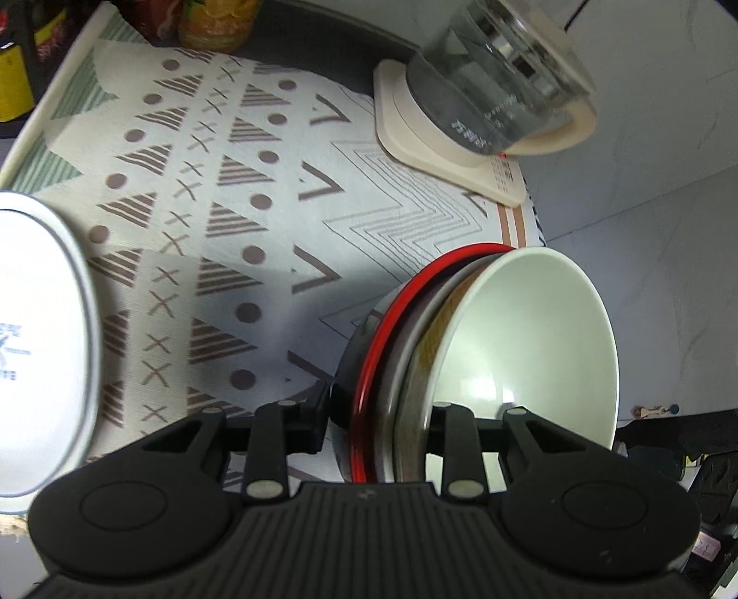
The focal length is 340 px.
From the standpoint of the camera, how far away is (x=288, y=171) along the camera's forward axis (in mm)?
271

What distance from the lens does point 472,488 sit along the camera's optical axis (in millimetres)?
60

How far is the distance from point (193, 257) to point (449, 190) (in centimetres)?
27.4

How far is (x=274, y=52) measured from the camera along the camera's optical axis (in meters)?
0.282

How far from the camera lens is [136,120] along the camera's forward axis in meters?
0.211

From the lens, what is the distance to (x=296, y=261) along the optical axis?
0.258 metres

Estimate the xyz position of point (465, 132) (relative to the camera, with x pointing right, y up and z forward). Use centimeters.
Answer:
(9.6, 16.7, 29.2)

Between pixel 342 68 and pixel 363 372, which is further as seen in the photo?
pixel 342 68

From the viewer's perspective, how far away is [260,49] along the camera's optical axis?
10.85 inches

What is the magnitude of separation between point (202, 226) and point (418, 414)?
0.206m

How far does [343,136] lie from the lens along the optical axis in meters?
0.303

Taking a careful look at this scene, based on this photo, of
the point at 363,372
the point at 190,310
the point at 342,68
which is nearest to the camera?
the point at 363,372

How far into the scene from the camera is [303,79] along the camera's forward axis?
0.290 metres

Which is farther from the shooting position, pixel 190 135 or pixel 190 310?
pixel 190 135

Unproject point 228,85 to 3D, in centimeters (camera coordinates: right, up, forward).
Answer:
(-13.0, 20.9, 25.7)

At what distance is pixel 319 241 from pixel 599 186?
75.3 cm

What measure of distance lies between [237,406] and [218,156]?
0.635 ft

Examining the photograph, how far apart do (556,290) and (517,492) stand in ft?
0.445

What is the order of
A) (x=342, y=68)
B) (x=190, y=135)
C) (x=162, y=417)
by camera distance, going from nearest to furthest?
(x=162, y=417)
(x=190, y=135)
(x=342, y=68)

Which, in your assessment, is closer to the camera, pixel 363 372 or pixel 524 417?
pixel 524 417

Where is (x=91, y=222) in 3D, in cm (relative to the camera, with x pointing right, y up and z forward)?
(-19.7, 6.0, 18.3)

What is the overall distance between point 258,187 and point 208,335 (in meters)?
0.124

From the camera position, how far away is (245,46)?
0.268 meters
